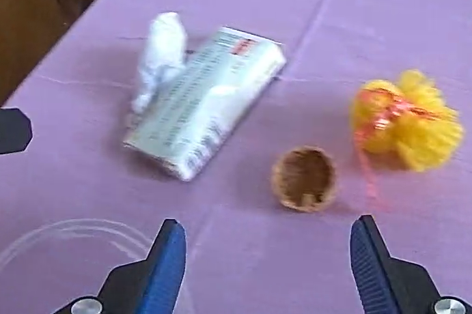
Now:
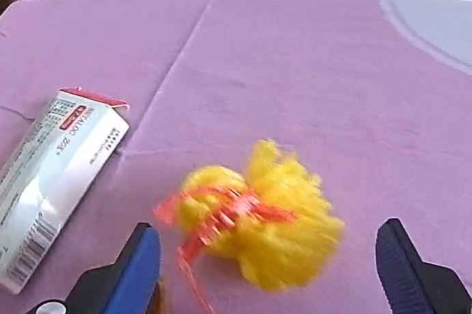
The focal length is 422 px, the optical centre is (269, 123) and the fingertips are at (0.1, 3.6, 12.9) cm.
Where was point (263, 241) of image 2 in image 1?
[416, 131]
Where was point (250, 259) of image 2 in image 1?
[405, 144]
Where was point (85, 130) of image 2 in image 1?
[254, 56]
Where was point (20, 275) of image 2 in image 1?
[194, 164]
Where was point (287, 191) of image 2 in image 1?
[431, 101]
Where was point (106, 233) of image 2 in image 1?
[272, 136]
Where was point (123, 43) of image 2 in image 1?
out of view
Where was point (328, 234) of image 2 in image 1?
[458, 133]
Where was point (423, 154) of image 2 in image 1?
out of view
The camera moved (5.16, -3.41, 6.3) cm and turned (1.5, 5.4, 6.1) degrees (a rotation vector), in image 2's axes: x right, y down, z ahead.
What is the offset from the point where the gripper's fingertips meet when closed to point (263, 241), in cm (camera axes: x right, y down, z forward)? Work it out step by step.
Same point in image 1: (416, 131)
Lens distortion: small
Corrected for the turn = (416, 131) rotated by (-1.5, -5.4, -6.1) degrees = (373, 129)
Parallax in y = 129 − 241 = -112 px
Pixels from centre = 129 − 123 = 6 px
Depth = (focal length × move down − pixels from centre × move ahead) ÷ parallax = (422 × (-3.41) − 6 × 6.3) ÷ (-112) = (-1439.02 − 37.8) ÷ (-112) = -1476.82 ÷ (-112) = 13.2 cm
Right of the camera = (x − centre x) × depth ÷ focal length = (263 − 269) × 13.2 ÷ 422 = -0.2 cm
Down from the camera = (y − centre y) × depth ÷ focal length = (241 − 123) × 13.2 ÷ 422 = 3.7 cm
From the fingertips = (right, down, depth) − fingertips = (-0.2, 3.7, 13.2) − (0.1, 3.6, 12.9) = (-0.3, 0.1, 0.3) cm
Between the fingers? yes
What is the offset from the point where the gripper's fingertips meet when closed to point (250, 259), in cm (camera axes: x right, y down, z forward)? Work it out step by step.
Same point in image 1: (405, 144)
Lens distortion: small
Corrected for the turn = (405, 144) rotated by (-1.5, -5.4, -6.1) degrees = (364, 142)
Parallax in y = 142 − 259 = -117 px
Pixels from centre = 142 − 123 = 19 px
Depth = (focal length × move down − pixels from centre × move ahead) ÷ parallax = (422 × (-3.41) − 19 × 6.3) ÷ (-117) = (-1439.02 − 119.7) ÷ (-117) = -1558.72 ÷ (-117) = 13.3 cm
Right of the camera ≈ -0.6 cm
Down from the camera ≈ 4.5 cm
From the fingertips = (right, down, depth) − fingertips = (-0.6, 4.5, 13.3) − (0.1, 3.6, 12.9) = (-0.7, 0.9, 0.4) cm
Between the fingers? yes
